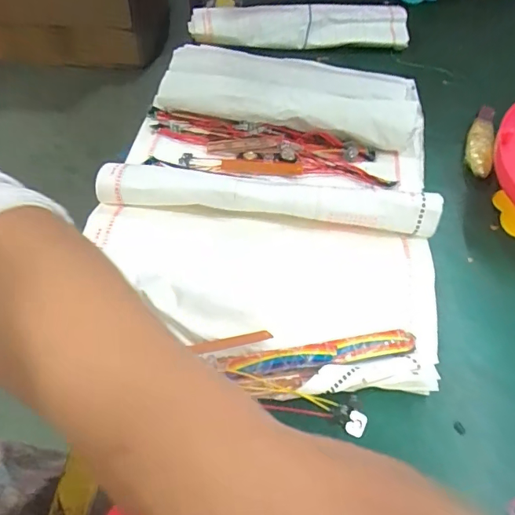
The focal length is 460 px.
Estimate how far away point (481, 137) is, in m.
0.490
